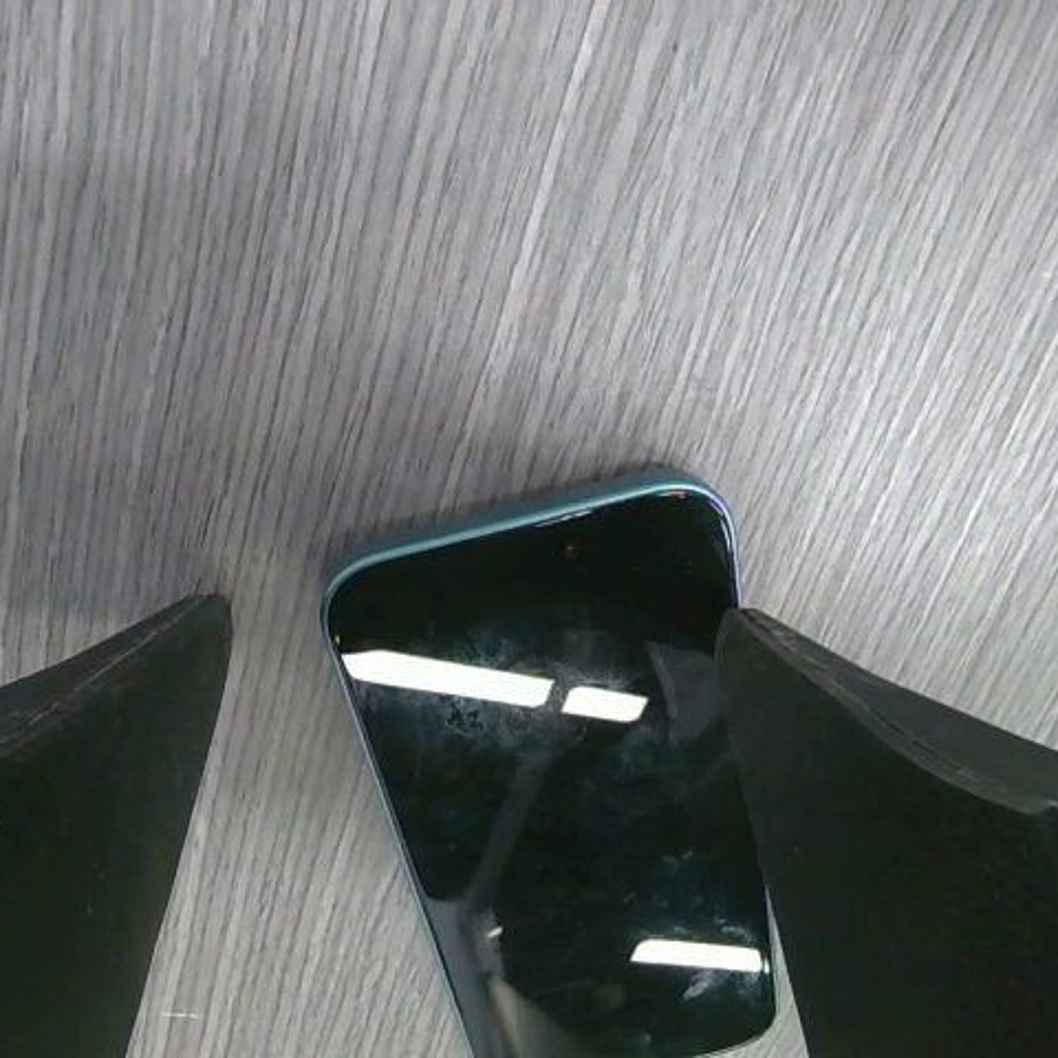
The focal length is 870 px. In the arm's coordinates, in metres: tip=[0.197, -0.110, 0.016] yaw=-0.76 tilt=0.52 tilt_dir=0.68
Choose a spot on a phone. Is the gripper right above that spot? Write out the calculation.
Phone: pixel (521, 649)
Going straight down, the gripper lands at: (467, 628)
Gap right in the picture ≈ 0.010 m
Gap up in the picture ≈ -0.004 m
Picture right, in the arm's axes = (cos(yaw), sin(yaw)) = (cos(-0.76), sin(-0.76)) = (0.725, -0.689)
Picture up, in the arm's axes = (-sin(yaw), cos(yaw)) = (0.689, 0.725)
Move = gap right · picture right + gap up · picture up = 0.010 · (0.725, -0.689) + (-0.004) · (0.689, 0.725) = (0.004, -0.010) m
Goal = tip + move = (0.197, -0.110) + (0.004, -0.010) = (0.201, -0.120) m
Length of the move = √(0.004² + (-0.010)²) = 0.011 m
Lined up (within 0.02 m)? 0.011 < 0.02, so yes
